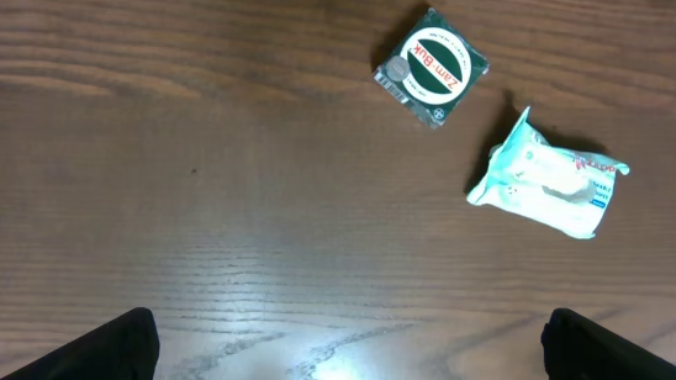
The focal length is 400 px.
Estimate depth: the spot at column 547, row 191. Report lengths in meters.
0.308 m
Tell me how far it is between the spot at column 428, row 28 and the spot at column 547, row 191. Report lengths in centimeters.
15.5 cm
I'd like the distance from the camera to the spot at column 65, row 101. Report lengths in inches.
11.3 in
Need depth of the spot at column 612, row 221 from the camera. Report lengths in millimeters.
351 mm
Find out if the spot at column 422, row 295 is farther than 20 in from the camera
no
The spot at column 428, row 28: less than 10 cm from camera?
no
